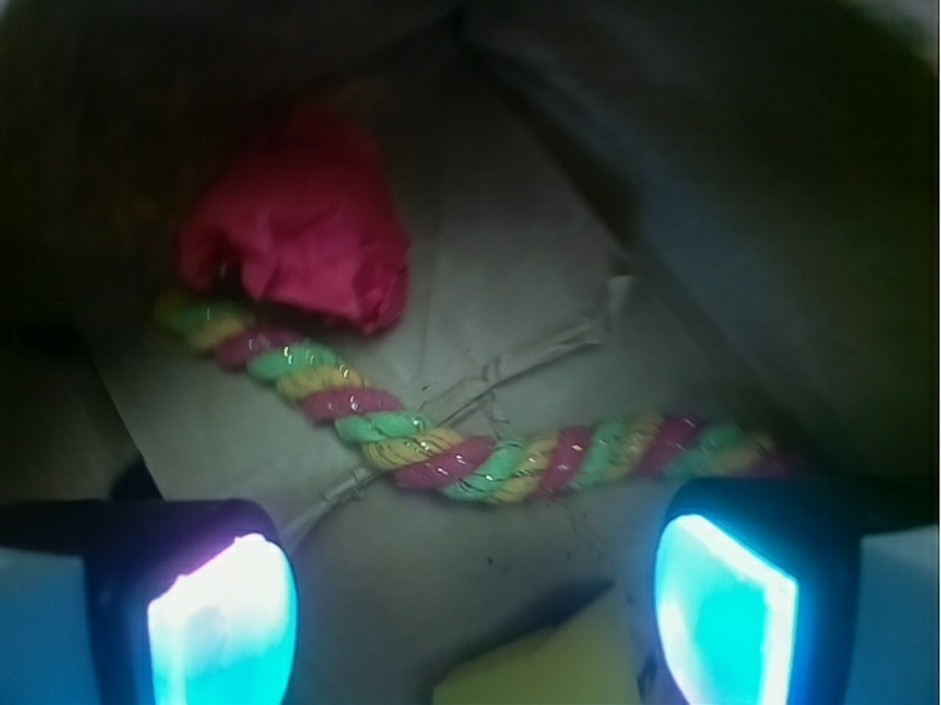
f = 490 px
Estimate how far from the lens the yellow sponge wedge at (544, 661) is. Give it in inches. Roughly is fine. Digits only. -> 5
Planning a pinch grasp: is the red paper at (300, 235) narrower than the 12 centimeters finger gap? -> Yep
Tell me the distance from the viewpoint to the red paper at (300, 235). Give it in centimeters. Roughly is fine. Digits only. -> 11
